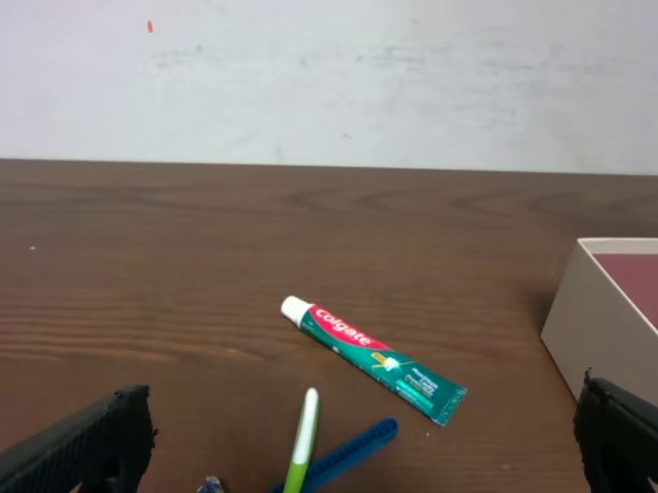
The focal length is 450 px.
<question>Is the toothpaste tube seen at 411,381 inside 0.3 m of the manipulator's finger tips?</question>
<answer>yep</answer>
